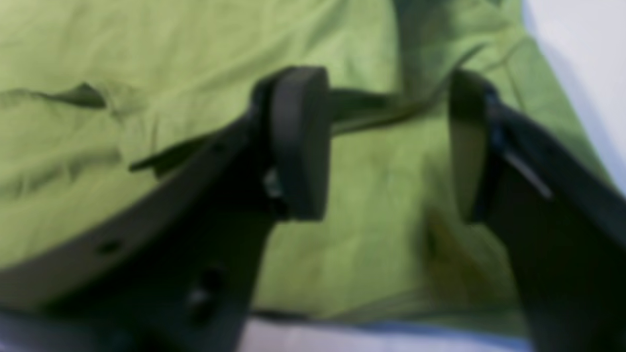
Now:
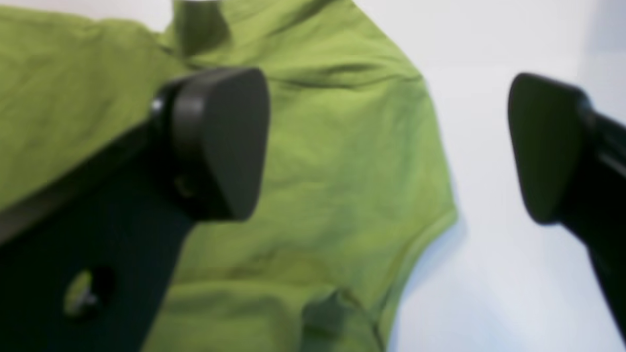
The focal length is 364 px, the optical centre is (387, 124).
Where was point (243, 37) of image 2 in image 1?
hidden
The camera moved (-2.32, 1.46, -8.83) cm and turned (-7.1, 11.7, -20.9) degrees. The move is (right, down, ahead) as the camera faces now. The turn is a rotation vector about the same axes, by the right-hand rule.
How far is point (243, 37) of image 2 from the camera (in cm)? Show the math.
Match in image 1: hidden, so can't triangulate
Depth ≈ 26.8 cm
